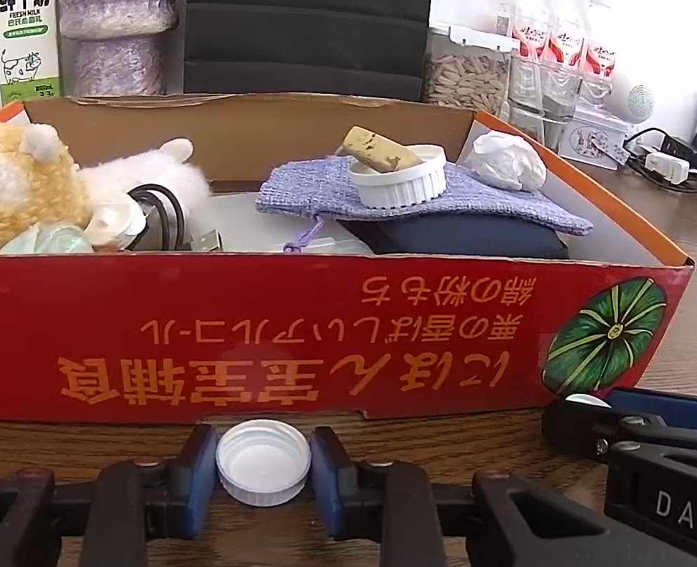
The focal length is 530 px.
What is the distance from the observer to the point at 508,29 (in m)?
0.596

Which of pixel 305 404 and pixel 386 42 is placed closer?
pixel 305 404

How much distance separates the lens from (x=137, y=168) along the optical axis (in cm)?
22.9

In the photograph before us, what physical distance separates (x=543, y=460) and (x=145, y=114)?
30.8 centimetres

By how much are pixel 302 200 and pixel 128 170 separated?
8.6cm

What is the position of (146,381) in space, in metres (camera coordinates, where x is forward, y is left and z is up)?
(0.156, 0.064, -0.031)

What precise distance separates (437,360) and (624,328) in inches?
3.25

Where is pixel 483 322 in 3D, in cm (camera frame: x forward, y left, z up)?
(17.0, -4.5, -1.2)

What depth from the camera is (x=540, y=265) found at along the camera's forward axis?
0.528 feet

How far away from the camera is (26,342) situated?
13.8 cm

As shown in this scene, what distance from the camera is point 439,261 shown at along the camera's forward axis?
0.498 feet

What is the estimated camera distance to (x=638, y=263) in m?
0.213

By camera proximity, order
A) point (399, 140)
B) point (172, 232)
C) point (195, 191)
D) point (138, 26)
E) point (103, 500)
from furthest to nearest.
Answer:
1. point (138, 26)
2. point (399, 140)
3. point (195, 191)
4. point (172, 232)
5. point (103, 500)

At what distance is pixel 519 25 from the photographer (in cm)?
59.1

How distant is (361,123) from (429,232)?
184 mm

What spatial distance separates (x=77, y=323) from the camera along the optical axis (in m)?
0.138

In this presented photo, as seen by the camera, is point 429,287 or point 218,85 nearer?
point 429,287

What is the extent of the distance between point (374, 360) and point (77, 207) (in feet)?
0.434

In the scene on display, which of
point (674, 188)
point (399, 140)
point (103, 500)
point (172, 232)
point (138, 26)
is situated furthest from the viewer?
point (674, 188)

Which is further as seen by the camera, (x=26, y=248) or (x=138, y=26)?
(x=138, y=26)

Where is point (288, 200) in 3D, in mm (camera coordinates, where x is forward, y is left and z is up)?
(215, 24, 34)

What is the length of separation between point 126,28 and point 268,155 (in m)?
0.265

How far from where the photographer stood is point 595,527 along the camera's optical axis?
0.074 meters
